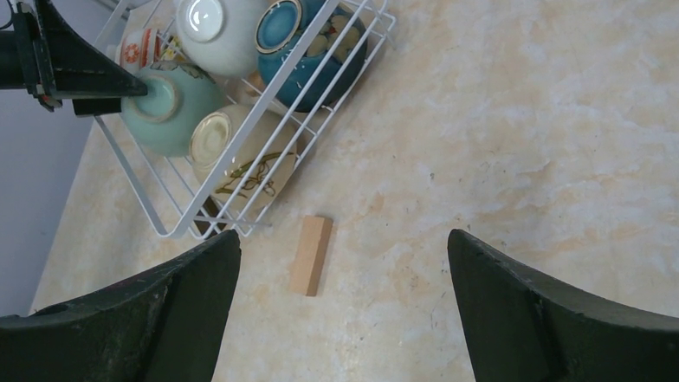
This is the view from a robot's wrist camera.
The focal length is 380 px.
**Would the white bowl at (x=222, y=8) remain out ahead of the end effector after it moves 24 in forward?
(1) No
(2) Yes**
(1) No

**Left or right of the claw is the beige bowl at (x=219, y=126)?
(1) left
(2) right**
(1) left

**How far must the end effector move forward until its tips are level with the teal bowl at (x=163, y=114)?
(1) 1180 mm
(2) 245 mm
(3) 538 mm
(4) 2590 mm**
(2) 245 mm

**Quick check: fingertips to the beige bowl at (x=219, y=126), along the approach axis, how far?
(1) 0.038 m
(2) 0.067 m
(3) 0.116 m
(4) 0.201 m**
(4) 0.201 m

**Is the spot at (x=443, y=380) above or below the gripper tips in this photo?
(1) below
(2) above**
(1) below

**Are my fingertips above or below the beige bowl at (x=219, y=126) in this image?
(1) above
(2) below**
(2) below

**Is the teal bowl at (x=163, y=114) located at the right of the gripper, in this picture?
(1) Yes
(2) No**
(2) No

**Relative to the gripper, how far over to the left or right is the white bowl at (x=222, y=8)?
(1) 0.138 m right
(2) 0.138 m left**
(2) 0.138 m left

